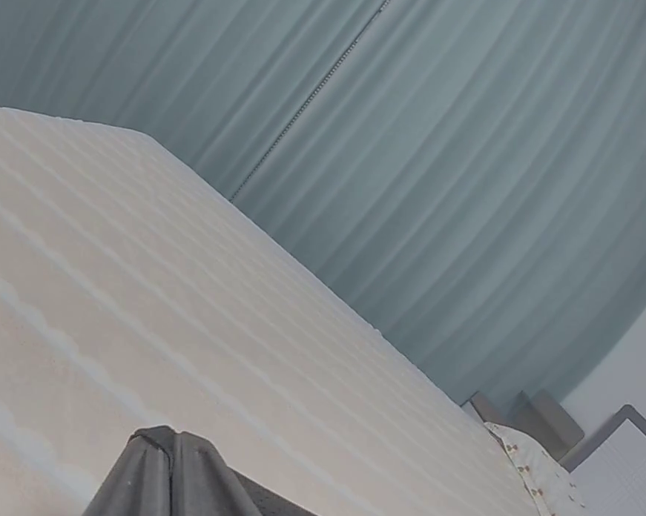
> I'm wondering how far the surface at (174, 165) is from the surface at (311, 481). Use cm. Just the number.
84.2
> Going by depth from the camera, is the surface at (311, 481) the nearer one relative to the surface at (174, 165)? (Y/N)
Y
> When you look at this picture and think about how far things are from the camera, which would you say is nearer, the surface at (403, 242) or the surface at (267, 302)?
surface at (267, 302)
